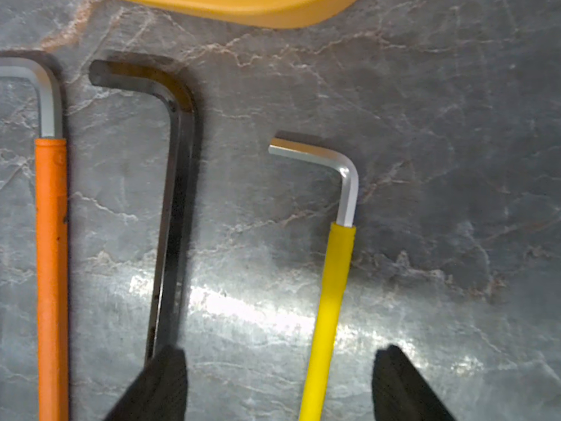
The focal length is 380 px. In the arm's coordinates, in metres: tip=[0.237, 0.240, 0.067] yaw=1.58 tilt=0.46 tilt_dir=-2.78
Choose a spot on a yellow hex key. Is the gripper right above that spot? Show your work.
Yellow hex key: at (323, 323)
Where the gripper would land: (298, 287)
Error right in the picture: about 0.010 m
Error up in the picture: about -0.010 m
Picture right, in the arm's axes = (cos(yaw), sin(yaw)) = (cos(1.58), sin(1.58)) = (-0.009, 1.000)
Picture up, in the arm's axes = (-sin(yaw), cos(yaw)) = (-1.000, -0.009)
Move = error right * picture right + error up * picture up = 0.010 * (-0.009, 1.000) + (-0.010) * (-1.000, -0.009) = (0.010, 0.010) m
Goal = tip + move = (0.237, 0.240) + (0.010, 0.010) = (0.247, 0.250) m
Length of the move = sqrt(0.010^2 + 0.010^2) = 0.014 m
Lined up (within 0.02 m)? 0.014 < 0.02, so yes
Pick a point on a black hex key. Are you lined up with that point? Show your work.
Black hex key: at (178, 207)
Where the gripper would land: (298, 287)
Error right in the picture: about -0.047 m
Error up in the picture: about 0.030 m
Picture right, in the arm's axes = (cos(yaw), sin(yaw)) = (cos(1.58), sin(1.58)) = (-0.009, 1.000)
Picture up, in the arm's axes = (-sin(yaw), cos(yaw)) = (-1.000, -0.009)
Move = error right * picture right + error up * picture up = -0.047 * (-0.009, 1.000) + 0.030 * (-1.000, -0.009) = (-0.030, -0.047) m
Goal = tip + move = (0.237, 0.240) + (-0.030, -0.047) = (0.207, 0.193) m
Length of the move = sqrt((-0.030)^2 + (-0.047)^2) = 0.056 m
Lined up (within 0.02 m)? 0.056 >= 0.02, so no
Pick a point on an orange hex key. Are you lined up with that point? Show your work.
Orange hex key: at (52, 266)
Where the gripper would land: (298, 287)
Error right in the picture: about -0.103 m
Error up in the picture: about 0.005 m
Picture right, in the arm's axes = (cos(yaw), sin(yaw)) = (cos(1.58), sin(1.58)) = (-0.009, 1.000)
Picture up, in the arm's axes = (-sin(yaw), cos(yaw)) = (-1.000, -0.009)
Move = error right * picture right + error up * picture up = -0.103 * (-0.009, 1.000) + 0.005 * (-1.000, -0.009) = (-0.004, -0.103) m
Goal = tip + move = (0.237, 0.240) + (-0.004, -0.103) = (0.233, 0.137) m
Length of the move = sqrt((-0.004)^2 + (-0.103)^2) = 0.103 m
Lined up (within 0.02 m)? 0.103 >= 0.02, so no
